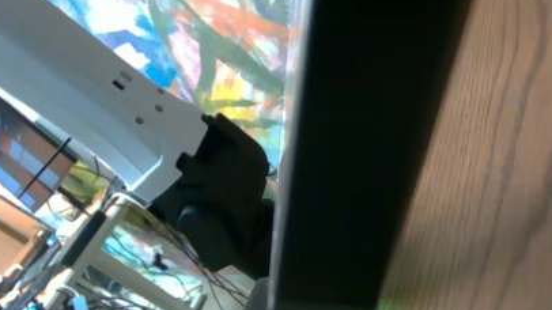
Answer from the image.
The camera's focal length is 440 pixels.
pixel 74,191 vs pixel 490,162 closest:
Pixel 490,162
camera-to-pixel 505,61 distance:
0.394 meters
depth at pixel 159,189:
0.300 meters
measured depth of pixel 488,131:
0.354 meters
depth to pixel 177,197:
0.306 meters
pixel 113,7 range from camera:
1.096 meters
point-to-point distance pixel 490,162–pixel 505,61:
0.119 meters
